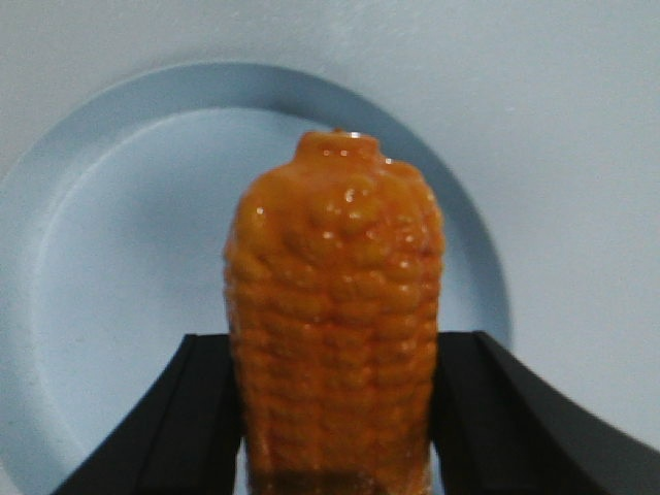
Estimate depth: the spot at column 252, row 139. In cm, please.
Around 18 centimetres.
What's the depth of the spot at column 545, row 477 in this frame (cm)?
Around 8 centimetres.
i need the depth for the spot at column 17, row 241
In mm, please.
Around 177 millimetres.
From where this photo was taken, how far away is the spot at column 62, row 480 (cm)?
Around 18 centimetres.
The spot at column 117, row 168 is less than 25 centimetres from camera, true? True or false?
True.
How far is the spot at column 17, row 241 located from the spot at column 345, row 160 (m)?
Around 0.14 metres.
